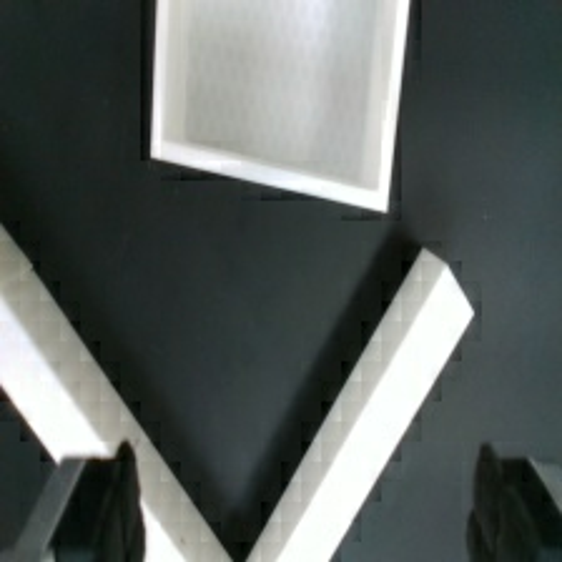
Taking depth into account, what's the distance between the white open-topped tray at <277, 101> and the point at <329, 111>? About 3 cm apart.
